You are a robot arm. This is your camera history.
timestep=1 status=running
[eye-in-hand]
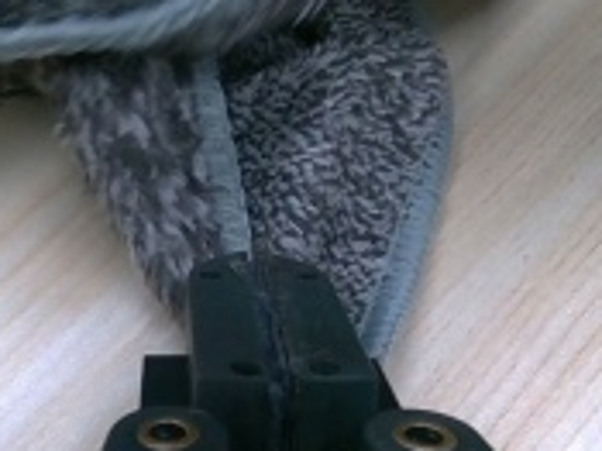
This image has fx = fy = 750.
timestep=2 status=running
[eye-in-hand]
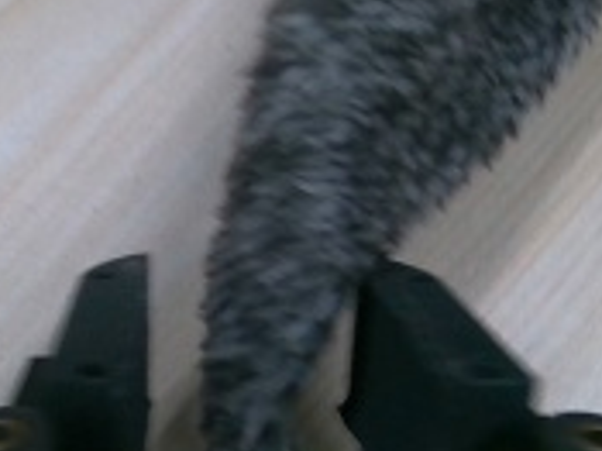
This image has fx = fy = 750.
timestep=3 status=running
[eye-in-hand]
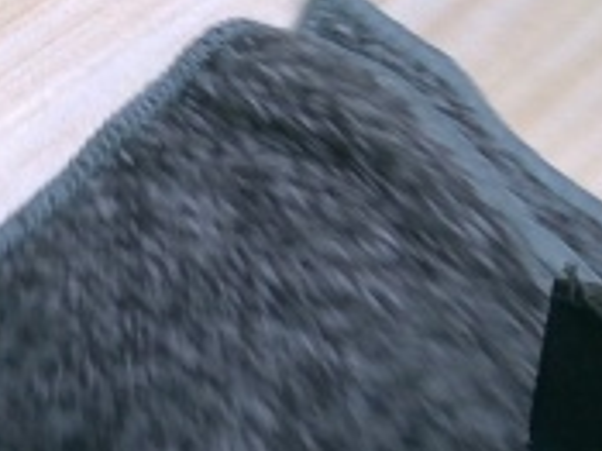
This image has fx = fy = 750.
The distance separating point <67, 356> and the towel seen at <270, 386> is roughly 1.3 in.
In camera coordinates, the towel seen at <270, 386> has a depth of 4.5 in.
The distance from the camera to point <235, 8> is 6.2 in.
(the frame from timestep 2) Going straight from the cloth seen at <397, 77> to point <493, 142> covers 1.2 in.
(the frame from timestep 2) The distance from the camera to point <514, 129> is 5.4 in.
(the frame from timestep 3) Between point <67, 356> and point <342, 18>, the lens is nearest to point <67, 356>.
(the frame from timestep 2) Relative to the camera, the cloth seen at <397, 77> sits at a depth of 3.8 in.
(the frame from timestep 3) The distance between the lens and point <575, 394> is 3.7 in.
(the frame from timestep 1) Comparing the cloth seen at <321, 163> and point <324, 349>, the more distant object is the cloth seen at <321, 163>.
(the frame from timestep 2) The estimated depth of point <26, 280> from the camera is 4.8 in.
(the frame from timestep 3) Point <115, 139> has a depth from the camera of 5.6 in.
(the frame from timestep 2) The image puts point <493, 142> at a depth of 4.7 in.
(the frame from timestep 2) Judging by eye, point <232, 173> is 3.7 in from the camera.
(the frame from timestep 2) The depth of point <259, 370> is 4.1 in.
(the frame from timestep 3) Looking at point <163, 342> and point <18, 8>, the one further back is point <18, 8>.
